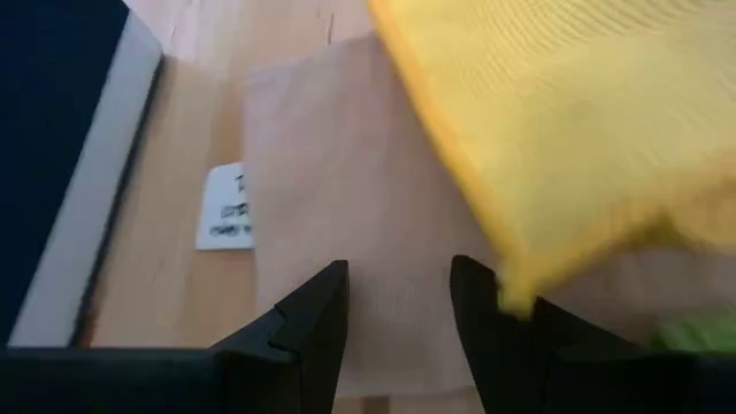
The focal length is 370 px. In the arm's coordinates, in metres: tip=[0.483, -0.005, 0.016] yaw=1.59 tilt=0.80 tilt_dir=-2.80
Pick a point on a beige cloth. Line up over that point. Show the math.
Beige cloth: pixel (353, 194)
Going straight down, the gripper lands at: (410, 281)
Error right in the image ≈ -0.017 m
Error up in the image ≈ 0.030 m
Image right, in the arm's axes = (cos(yaw), sin(yaw)) = (cos(1.59), sin(1.59)) = (-0.019, 1.000)
Image up, in the arm's axes = (-sin(yaw), cos(yaw)) = (-1.000, -0.019)
Move = error right × image right + error up × image up = -0.017 × (-0.019, 1.000) + 0.030 × (-1.000, -0.019) = (-0.030, -0.018) m
Target = tip + move = (0.483, -0.005) + (-0.030, -0.018) = (0.453, -0.023) m
Length of the move = √((-0.030)² + (-0.018)²) = 0.035 m
Lined up to begin with (within 0.02 m)? 0.035 ≥ 0.02, so no
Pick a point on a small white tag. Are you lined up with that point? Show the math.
Small white tag: pixel (225, 230)
Going straight down, the gripper lands at: (410, 281)
Error right in the image ≈ -0.074 m
Error up in the image ≈ 0.025 m
Image right, in the arm's axes = (cos(yaw), sin(yaw)) = (cos(1.59), sin(1.59)) = (-0.019, 1.000)
Image up, in the arm's axes = (-sin(yaw), cos(yaw)) = (-1.000, -0.019)
Move = error right × image right + error up × image up = -0.074 × (-0.019, 1.000) + 0.025 × (-1.000, -0.019) = (-0.024, -0.074) m
Target = tip + move = (0.483, -0.005) + (-0.024, -0.074) = (0.459, -0.079) m
Length of the move = √((-0.024)² + (-0.074)²) = 0.078 m
Lined up (within 0.02 m)? 0.078 ≥ 0.02, so no
